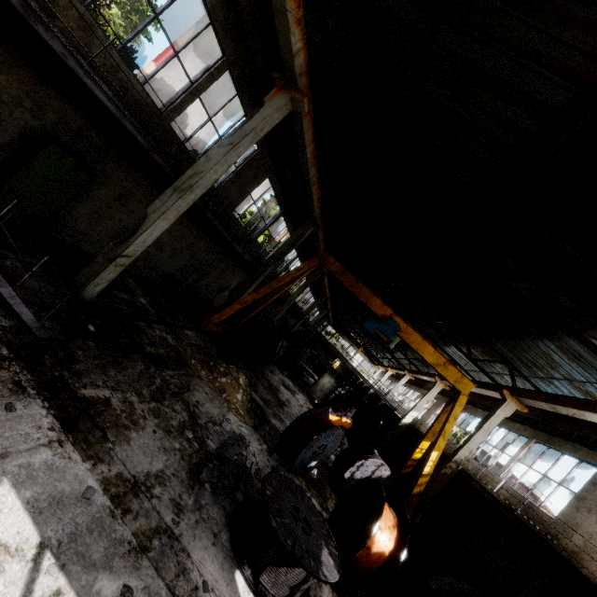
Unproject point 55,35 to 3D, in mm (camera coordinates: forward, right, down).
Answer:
(4391, -3574, -3862)

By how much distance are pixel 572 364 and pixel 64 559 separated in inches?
587

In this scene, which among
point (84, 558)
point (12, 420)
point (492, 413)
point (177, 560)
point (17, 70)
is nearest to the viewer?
point (84, 558)

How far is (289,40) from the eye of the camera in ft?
21.8

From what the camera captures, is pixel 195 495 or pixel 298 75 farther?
pixel 298 75

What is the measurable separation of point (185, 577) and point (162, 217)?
23.3 ft

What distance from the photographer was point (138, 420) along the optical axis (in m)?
5.79

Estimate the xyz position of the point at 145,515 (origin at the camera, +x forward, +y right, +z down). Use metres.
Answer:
(4.32, -2.22, 3.14)

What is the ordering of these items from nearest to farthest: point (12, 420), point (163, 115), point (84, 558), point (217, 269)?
point (84, 558)
point (12, 420)
point (163, 115)
point (217, 269)

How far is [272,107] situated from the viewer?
7.75 m

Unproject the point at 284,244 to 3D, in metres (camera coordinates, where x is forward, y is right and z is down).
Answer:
(15.55, -0.75, -2.79)

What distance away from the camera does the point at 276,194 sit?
1666 centimetres

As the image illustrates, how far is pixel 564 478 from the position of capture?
1181 centimetres

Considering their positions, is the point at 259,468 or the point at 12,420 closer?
the point at 12,420

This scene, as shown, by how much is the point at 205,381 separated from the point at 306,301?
34.7 meters

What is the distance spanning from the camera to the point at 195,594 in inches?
157

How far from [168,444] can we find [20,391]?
265cm

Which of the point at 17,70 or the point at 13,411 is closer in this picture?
the point at 13,411

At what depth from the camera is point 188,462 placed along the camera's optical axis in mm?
5984

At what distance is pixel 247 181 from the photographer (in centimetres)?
1398

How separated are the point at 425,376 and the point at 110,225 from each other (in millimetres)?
24681

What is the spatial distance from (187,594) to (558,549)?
41.3 ft

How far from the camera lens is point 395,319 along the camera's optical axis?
1412 cm
